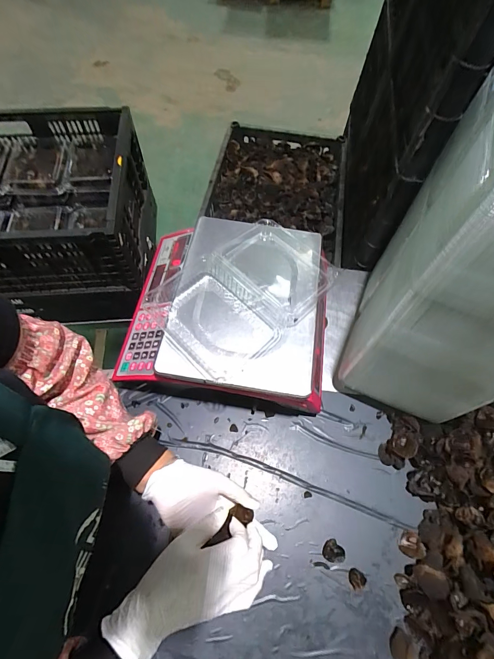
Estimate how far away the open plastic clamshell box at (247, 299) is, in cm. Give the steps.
Endpoints: (173, 287), (328, 287)
True size ≈ 23.9 cm
Size in pixels = 328 - 173 = 155 px
Focal length ≈ 330 px
Depth = focal length * true size / size in pixels = 330 * 23.9 / 155 = 50.9 cm
